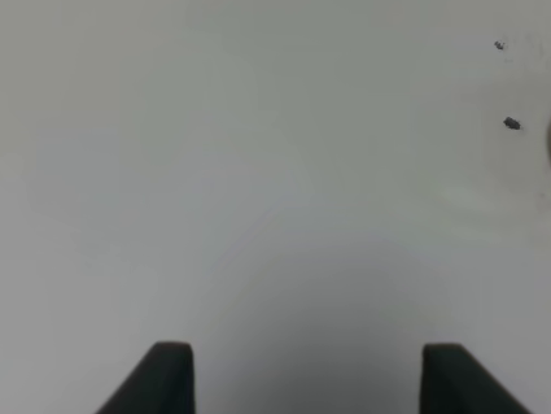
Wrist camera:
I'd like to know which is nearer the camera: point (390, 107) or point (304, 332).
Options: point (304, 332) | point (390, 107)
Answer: point (304, 332)
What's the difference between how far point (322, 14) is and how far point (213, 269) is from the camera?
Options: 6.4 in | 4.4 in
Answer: 4.4 in
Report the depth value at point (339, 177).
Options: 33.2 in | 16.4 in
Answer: 16.4 in
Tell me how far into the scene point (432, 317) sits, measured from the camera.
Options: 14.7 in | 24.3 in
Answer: 14.7 in
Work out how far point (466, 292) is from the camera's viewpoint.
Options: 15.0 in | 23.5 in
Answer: 15.0 in
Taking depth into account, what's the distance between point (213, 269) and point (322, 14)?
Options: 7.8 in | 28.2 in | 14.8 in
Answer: 7.8 in
